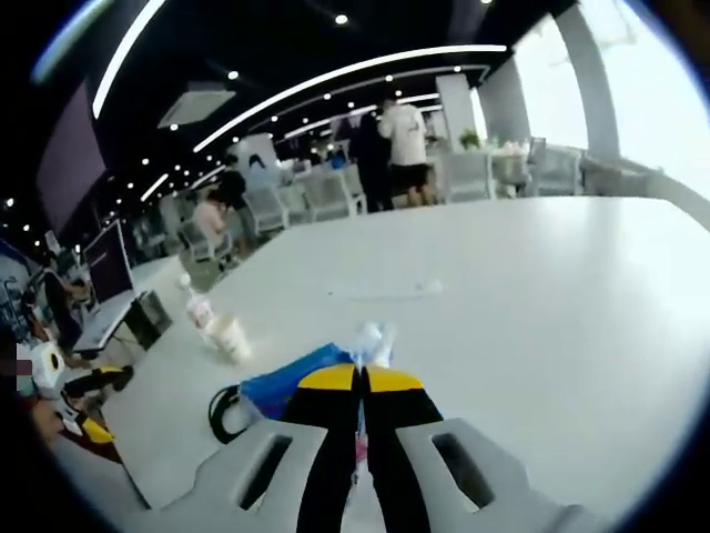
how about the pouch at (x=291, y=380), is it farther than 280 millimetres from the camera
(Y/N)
N.
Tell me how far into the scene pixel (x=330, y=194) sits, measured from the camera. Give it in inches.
~89.7 inches.
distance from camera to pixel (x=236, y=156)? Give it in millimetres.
~2888 millimetres.
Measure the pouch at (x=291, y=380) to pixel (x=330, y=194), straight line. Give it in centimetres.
~228.1 centimetres.
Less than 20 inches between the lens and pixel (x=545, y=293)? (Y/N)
Y.
